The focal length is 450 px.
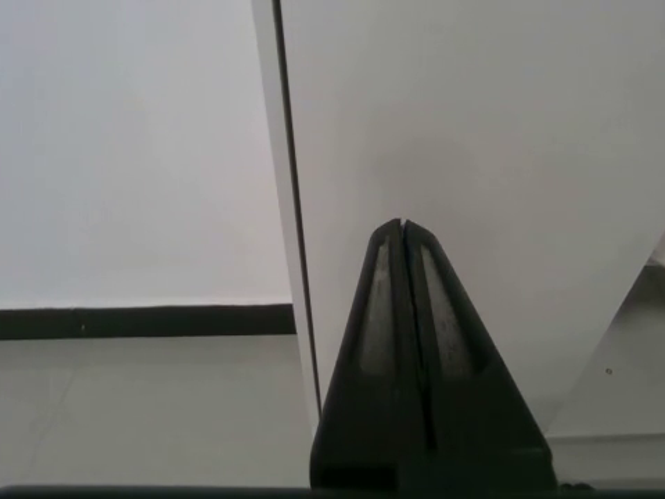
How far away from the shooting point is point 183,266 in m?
0.686

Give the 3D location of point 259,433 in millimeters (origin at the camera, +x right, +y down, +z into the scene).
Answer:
(-104, 265, 661)

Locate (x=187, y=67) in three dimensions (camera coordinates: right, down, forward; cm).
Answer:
(-15.4, -19.5, 49.9)

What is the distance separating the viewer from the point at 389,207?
26.3 centimetres

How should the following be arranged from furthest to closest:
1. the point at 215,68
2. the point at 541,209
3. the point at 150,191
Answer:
1. the point at 150,191
2. the point at 215,68
3. the point at 541,209

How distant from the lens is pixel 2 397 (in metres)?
0.729

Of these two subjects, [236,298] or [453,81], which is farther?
[236,298]

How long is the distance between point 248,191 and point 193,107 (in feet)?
0.400

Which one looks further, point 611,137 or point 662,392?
point 662,392

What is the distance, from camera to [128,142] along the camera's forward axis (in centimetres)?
55.9

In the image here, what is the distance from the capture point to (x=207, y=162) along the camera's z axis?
57.4cm

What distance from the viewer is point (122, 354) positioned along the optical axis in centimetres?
76.3

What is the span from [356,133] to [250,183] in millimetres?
377

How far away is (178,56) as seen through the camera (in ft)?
1.616

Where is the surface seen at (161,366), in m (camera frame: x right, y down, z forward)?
(-0.272, 0.187, 0.744)

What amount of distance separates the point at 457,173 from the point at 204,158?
0.396m

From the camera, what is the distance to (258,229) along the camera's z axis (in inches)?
25.09

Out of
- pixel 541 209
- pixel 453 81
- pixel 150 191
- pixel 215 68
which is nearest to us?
pixel 453 81

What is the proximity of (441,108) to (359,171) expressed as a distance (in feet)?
0.175

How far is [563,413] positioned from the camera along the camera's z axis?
1.698ft

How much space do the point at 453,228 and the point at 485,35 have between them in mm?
111

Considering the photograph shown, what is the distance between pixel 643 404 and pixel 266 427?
19.71 inches

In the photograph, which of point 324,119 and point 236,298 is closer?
point 324,119
